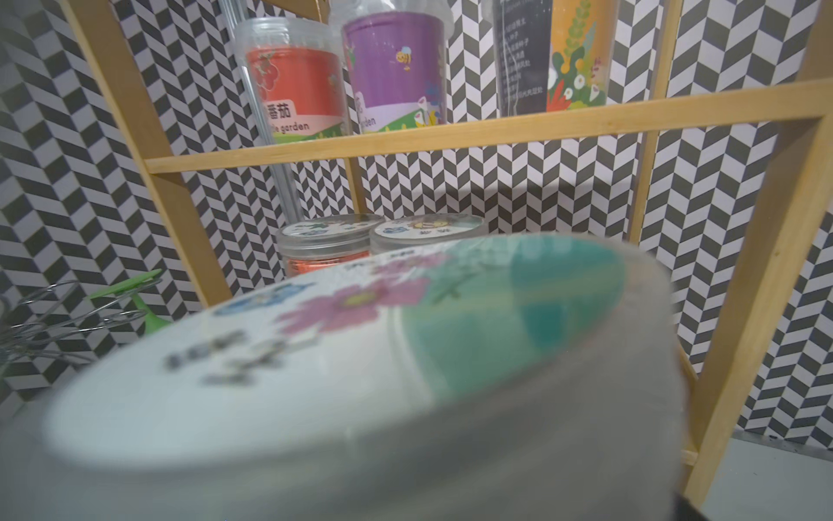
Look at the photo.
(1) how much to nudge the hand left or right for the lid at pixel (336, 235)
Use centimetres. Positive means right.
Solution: -7.3
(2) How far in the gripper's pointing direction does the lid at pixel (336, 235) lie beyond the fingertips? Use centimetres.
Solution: 12.8
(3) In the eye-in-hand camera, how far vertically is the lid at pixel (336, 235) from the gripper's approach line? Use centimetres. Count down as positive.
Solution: -2.0
